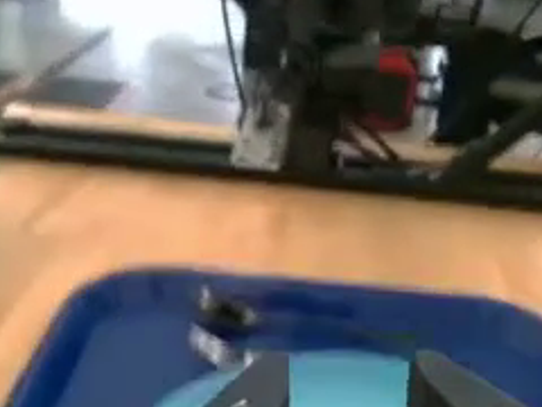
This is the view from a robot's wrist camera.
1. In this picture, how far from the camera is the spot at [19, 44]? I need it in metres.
It's about 4.323 metres away.
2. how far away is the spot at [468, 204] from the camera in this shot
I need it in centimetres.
About 75.9 centimetres.
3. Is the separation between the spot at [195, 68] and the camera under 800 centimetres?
Yes
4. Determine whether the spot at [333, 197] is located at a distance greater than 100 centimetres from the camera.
No
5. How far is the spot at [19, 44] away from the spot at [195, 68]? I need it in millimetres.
approx 1036 millimetres
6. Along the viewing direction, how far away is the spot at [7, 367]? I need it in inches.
Roughly 18.1 inches from the viewpoint.
